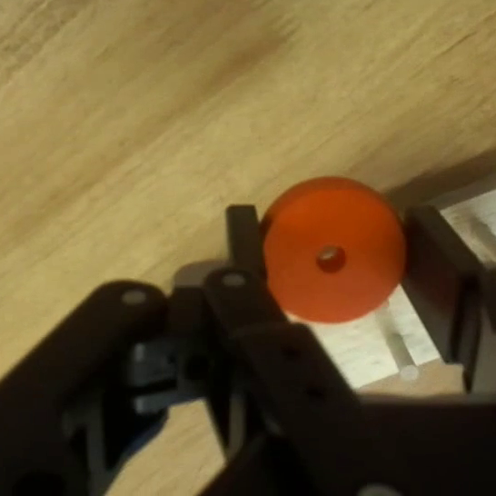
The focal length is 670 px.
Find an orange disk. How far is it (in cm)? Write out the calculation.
Pixel: (334, 235)
Endpoints: (325, 177), (343, 321)
Span in pixels = √((343 − 325)² + (321 − 177)²) = 145 px
Real span ≈ 3.7 cm
Distance = focal length × real span ÷ span in pixels = 670 × 3.7 ÷ 145 = 17.1 cm
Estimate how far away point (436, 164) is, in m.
0.23
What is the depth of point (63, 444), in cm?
8.7
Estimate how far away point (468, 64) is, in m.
0.22
